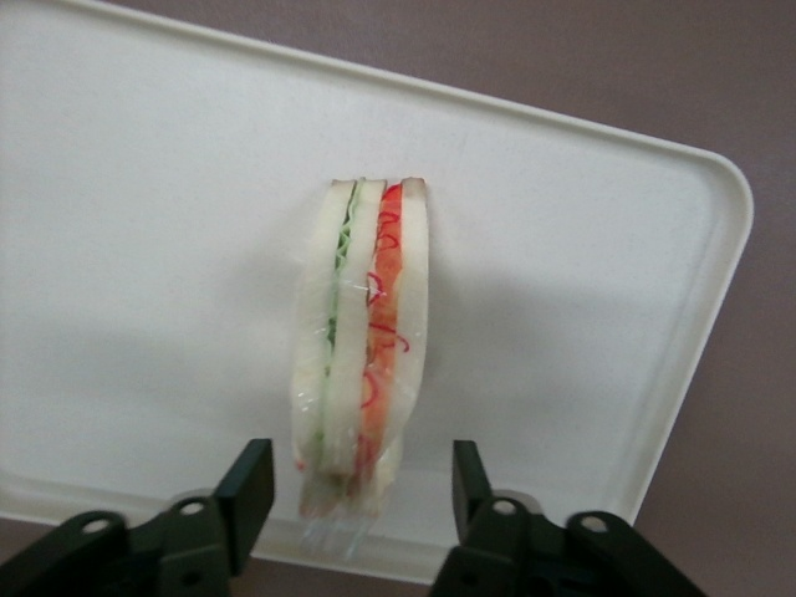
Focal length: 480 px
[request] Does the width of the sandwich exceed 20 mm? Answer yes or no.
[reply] Yes
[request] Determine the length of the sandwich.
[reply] About 146 mm
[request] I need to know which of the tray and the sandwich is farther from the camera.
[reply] The tray
